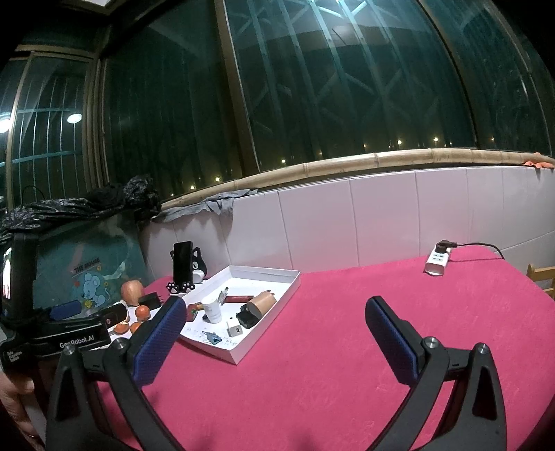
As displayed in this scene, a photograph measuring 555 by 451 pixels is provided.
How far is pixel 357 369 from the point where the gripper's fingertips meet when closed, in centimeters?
24.4

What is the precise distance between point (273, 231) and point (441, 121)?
31.24 inches

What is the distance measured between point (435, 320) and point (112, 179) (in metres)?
1.452

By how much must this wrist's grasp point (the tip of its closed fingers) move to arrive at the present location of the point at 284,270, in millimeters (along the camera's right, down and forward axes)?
(26, 62, 445)

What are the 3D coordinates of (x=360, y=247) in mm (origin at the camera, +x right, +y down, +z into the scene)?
(239, 37, 562)

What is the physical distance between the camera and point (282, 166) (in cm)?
76.3

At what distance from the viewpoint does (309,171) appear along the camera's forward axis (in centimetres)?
57.3

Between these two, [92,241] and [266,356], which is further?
[92,241]

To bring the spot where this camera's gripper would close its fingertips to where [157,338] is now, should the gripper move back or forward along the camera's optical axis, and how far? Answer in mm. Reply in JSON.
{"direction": "back", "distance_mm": 55}

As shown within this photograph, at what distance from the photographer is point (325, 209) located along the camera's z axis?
22.04 inches

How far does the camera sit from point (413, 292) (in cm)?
38.7

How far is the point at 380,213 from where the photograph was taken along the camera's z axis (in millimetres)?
525

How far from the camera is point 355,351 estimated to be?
0.294 m

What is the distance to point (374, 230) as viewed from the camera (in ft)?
1.771

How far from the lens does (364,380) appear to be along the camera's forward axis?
233mm

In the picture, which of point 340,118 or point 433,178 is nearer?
point 433,178

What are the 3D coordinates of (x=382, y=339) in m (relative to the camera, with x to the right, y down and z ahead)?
(0.052, 0.051, 0.085)

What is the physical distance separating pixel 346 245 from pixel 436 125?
631 mm

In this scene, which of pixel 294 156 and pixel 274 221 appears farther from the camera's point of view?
pixel 294 156

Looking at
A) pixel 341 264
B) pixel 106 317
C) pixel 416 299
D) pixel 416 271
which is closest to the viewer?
pixel 106 317

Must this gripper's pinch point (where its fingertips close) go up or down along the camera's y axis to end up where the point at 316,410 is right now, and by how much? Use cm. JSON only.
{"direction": "down", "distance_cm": 19.7}

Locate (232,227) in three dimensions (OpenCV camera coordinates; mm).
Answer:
(-130, -21, 640)

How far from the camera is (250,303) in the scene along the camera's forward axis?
0.432 m

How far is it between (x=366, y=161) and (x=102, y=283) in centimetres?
87.8

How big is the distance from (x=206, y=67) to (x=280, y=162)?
560mm

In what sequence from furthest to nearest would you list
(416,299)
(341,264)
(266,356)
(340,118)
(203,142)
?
(203,142) > (340,118) > (341,264) > (416,299) > (266,356)

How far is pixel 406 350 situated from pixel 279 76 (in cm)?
89.3
